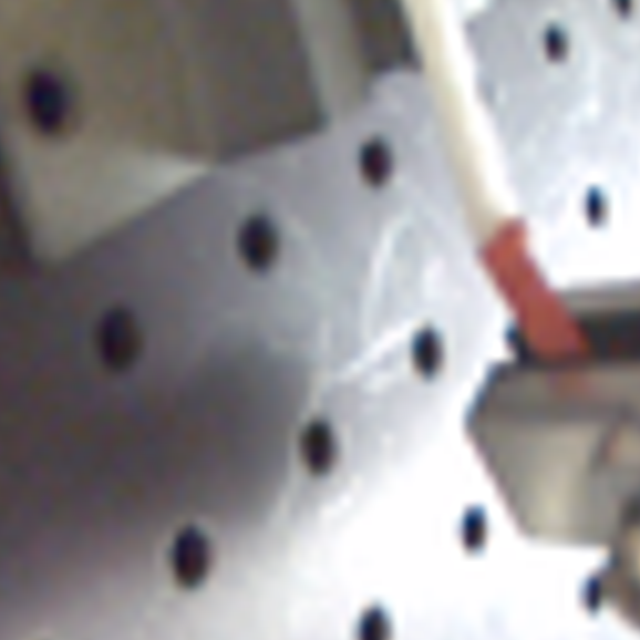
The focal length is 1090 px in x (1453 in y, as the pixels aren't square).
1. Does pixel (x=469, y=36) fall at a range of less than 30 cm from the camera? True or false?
True.
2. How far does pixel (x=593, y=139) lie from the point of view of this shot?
About 19.4 cm.
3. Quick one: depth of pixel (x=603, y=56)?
About 19.7 cm.
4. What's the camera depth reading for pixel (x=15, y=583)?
About 12.4 cm.
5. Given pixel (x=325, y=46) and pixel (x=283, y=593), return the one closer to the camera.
Pixel (x=325, y=46).
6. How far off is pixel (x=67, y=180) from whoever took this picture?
About 12.6 cm.
